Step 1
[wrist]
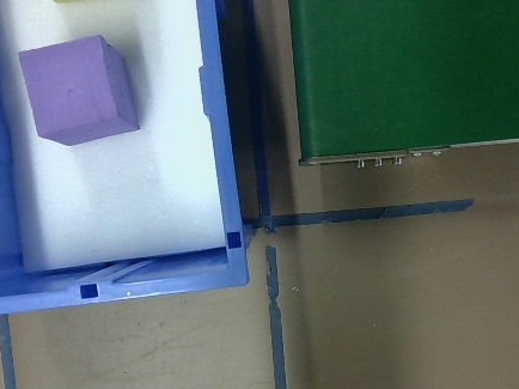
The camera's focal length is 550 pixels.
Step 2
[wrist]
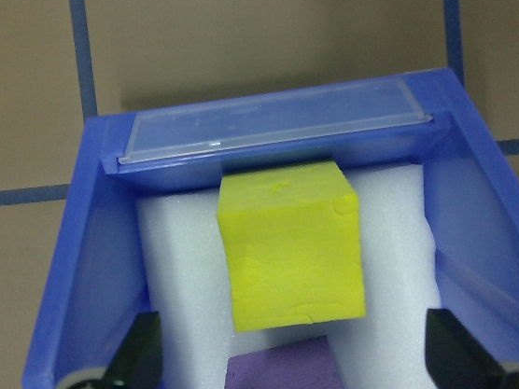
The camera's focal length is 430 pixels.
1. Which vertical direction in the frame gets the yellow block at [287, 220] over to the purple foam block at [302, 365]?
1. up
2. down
2. down
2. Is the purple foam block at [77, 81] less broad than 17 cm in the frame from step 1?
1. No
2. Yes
2. Yes
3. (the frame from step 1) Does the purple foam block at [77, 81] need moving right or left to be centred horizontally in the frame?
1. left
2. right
2. right
